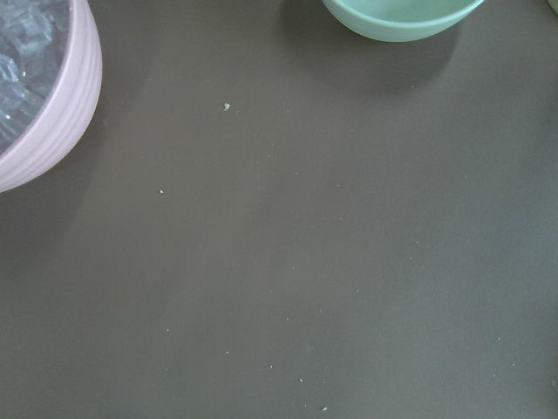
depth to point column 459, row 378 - 0.271 m
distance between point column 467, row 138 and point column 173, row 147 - 0.219 m
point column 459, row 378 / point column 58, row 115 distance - 0.302 m
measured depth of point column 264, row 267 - 0.292 m
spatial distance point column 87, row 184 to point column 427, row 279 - 0.263 m
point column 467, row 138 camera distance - 0.292 m
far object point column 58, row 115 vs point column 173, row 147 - Point column 173, row 147
